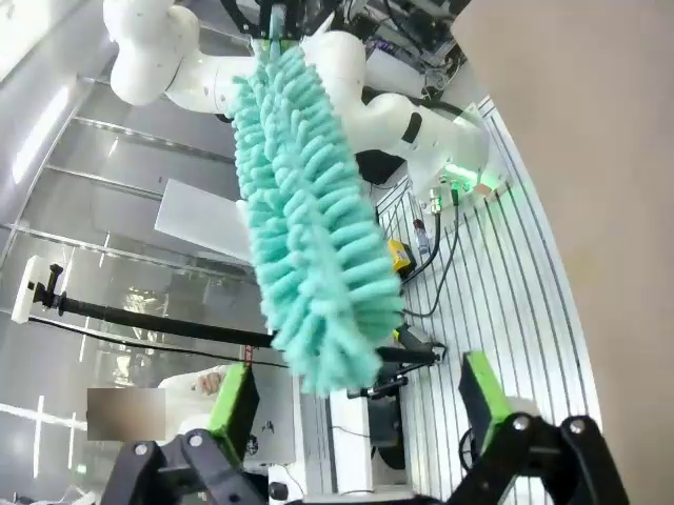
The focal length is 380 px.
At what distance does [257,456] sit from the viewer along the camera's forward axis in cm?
86.2

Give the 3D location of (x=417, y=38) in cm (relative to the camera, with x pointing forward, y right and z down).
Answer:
(199.2, 49.0, -134.7)

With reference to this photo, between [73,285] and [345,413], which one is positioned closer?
[345,413]

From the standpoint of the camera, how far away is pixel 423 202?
32.83 inches

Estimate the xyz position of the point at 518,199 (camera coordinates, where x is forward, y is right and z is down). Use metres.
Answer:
(0.646, 0.339, -0.113)

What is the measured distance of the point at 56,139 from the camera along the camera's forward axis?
2.470 m

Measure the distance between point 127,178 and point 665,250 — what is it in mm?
3374

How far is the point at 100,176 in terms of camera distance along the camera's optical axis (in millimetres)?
2668

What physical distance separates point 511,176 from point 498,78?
20.4 centimetres

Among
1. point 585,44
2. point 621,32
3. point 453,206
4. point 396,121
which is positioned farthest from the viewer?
point 453,206

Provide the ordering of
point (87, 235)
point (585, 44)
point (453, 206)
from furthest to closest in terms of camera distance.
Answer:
point (87, 235)
point (453, 206)
point (585, 44)

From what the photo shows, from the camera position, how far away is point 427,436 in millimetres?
716

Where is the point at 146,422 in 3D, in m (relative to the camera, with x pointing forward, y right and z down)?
(1.246, -0.737, 0.631)

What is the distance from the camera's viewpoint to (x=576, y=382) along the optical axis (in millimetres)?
469

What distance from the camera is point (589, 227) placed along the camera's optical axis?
14.61 inches

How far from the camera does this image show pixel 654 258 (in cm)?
29.0

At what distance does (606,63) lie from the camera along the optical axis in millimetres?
356

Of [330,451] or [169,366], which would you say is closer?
[330,451]

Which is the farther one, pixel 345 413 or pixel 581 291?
pixel 345 413

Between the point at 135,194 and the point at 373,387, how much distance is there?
9.144 feet

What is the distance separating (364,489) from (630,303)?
2.037 feet

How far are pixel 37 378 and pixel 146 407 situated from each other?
129.4 centimetres

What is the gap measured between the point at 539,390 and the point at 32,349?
8.811 ft
